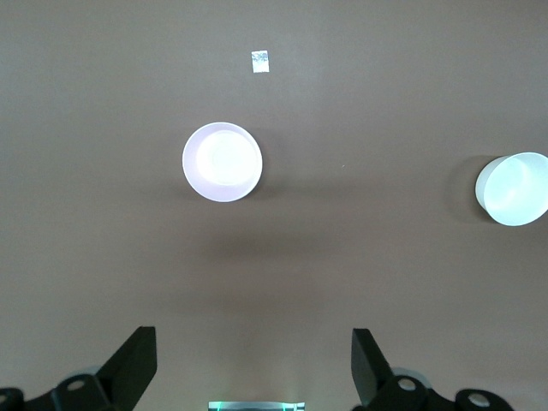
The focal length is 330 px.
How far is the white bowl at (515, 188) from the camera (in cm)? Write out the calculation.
Real size ≈ 11.4 cm
Edge pixels: (511, 156), (511, 226)
Size in the image = 226 − 156 = 70 px
Distance = focal length × real size ÷ size in the image = 330 × 11.4 ÷ 70 = 53.7 cm
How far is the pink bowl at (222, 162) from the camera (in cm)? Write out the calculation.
Real size ≈ 12.1 cm
Edge pixels: (222, 122), (222, 201)
Size in the image = 201 − 122 = 79 px
Distance = focal length × real size ÷ size in the image = 330 × 12.1 ÷ 79 = 50.5 cm
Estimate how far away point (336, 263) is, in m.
0.588
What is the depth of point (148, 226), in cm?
56.3
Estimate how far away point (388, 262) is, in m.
0.590
